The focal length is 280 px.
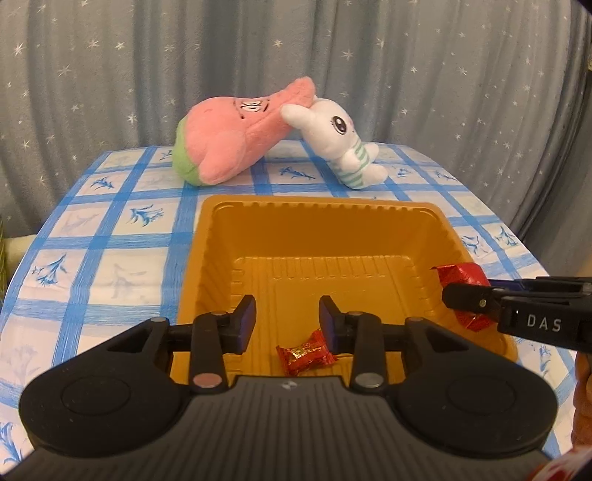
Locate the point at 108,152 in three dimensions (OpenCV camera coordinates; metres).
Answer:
(-0.413, -0.189, 0.518)

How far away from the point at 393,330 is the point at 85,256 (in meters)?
0.34

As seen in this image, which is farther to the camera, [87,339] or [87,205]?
[87,205]

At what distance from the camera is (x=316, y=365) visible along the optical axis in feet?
0.68

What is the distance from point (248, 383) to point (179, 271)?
0.812ft

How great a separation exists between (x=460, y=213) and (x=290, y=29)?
1.566 feet

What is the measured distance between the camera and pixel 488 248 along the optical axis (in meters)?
0.36

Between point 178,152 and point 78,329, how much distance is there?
0.27m

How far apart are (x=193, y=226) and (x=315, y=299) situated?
0.18 m

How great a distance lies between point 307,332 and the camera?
0.788 feet

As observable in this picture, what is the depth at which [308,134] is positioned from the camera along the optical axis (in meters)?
0.37

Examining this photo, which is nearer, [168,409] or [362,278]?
[168,409]

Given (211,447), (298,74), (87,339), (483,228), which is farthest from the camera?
(298,74)

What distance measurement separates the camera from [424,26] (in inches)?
19.76

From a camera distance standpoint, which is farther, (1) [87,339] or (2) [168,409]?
(1) [87,339]

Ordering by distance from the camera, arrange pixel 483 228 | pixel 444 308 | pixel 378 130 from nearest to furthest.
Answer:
pixel 444 308 → pixel 483 228 → pixel 378 130

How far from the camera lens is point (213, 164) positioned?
33.2cm

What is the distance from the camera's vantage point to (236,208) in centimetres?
27.4

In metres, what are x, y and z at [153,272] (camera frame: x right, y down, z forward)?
(-0.148, 0.042, 0.276)

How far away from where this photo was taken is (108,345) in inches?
2.67

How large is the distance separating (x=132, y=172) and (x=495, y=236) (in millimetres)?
662

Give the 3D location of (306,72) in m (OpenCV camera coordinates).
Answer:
(0.037, -0.343, 0.516)

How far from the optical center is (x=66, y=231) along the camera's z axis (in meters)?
0.30
